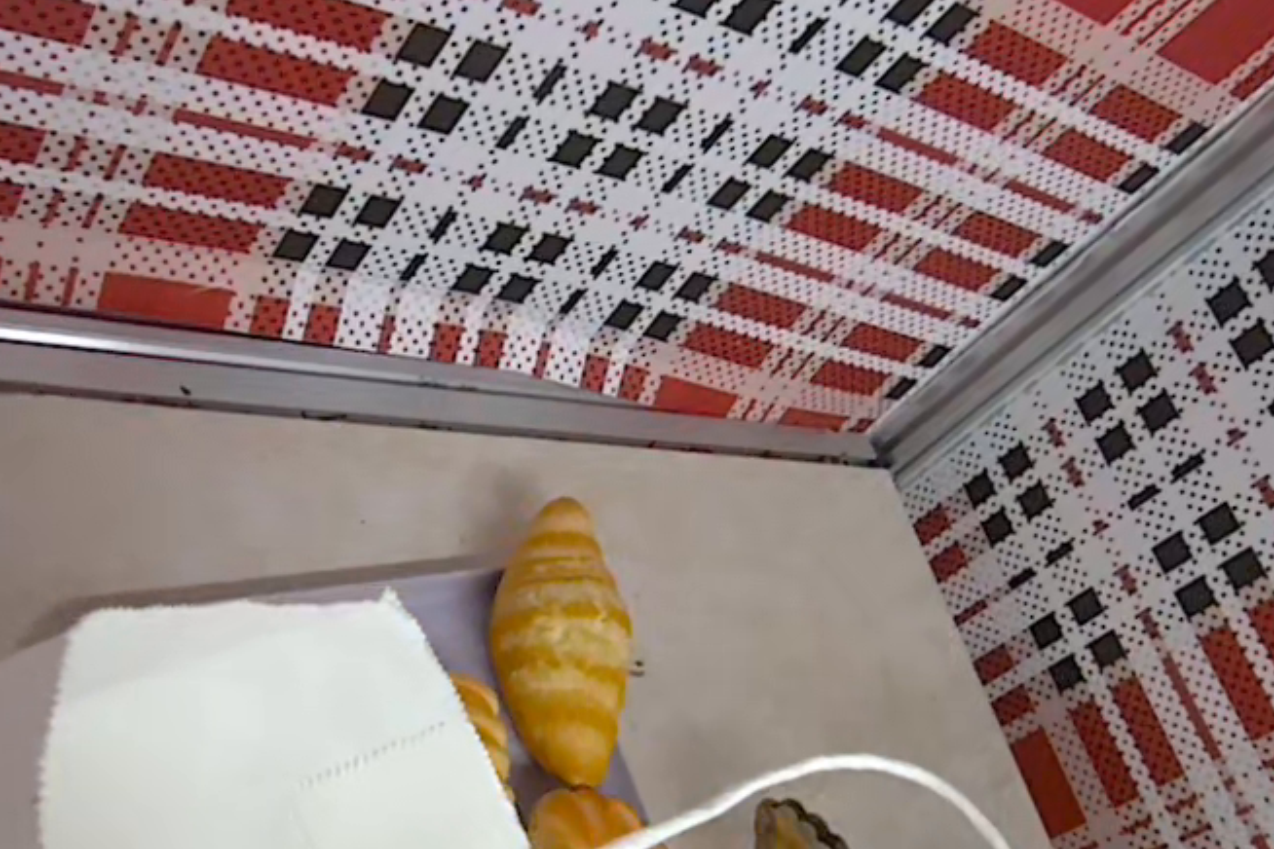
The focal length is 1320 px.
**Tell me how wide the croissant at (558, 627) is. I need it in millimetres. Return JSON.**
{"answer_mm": 68}

